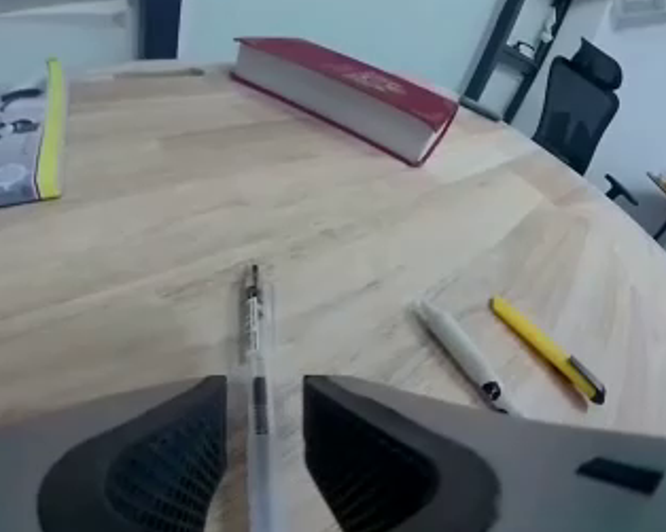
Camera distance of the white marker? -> 0.178 m, roughly.
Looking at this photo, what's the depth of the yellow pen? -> Estimated at 0.202 m.
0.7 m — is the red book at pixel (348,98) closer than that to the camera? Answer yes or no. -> Yes
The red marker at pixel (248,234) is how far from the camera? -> I can't see the red marker here.
